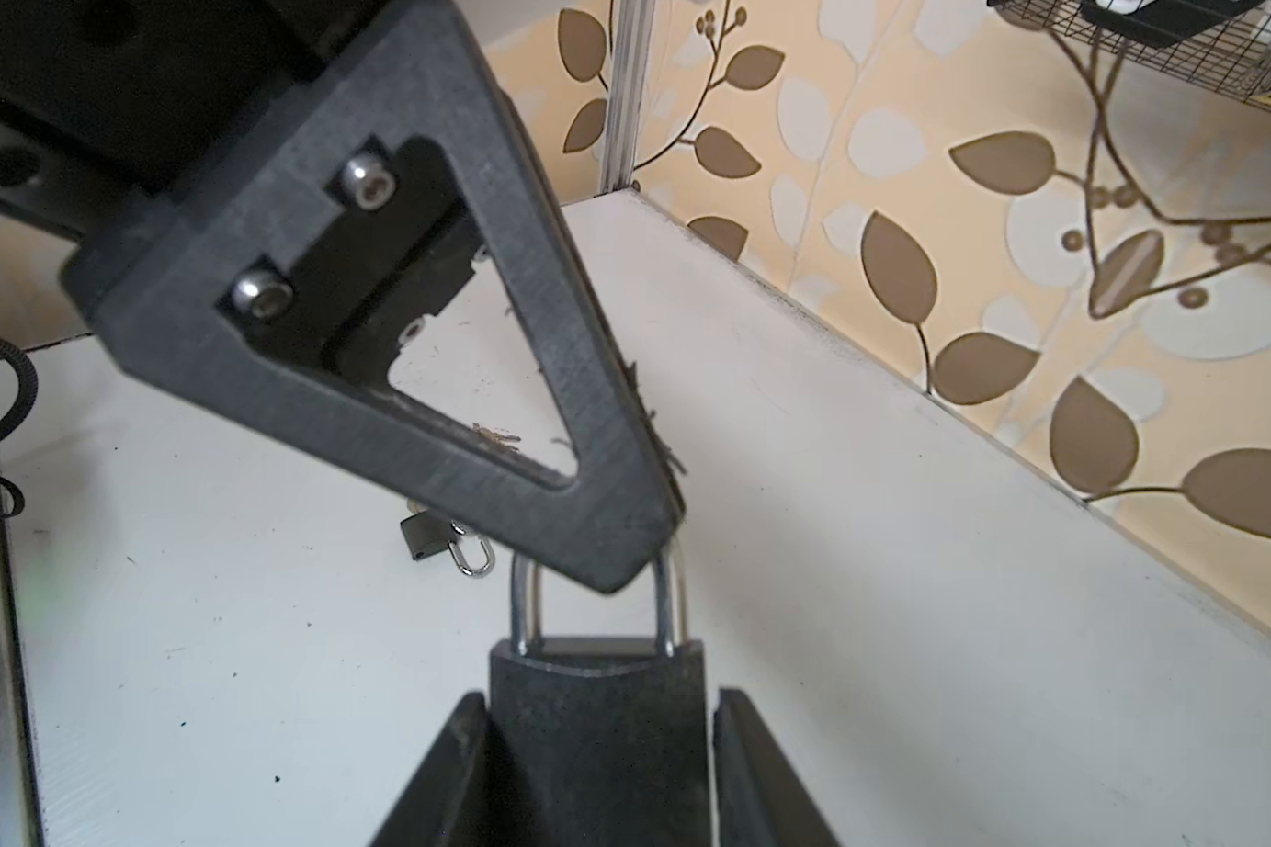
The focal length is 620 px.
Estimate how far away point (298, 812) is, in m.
0.320
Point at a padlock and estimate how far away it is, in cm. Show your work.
Pixel: (600, 803)
Edges: (491, 722), (705, 719)
Size in the image = √((705 − 491)² + (722 − 719)²) = 214 px
Physical size ≈ 2.9 cm
Depth = focal length × physical size / size in the image = 620 × 2.9 / 214 = 8.4 cm
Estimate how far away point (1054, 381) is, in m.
0.567
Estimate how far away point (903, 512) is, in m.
0.519
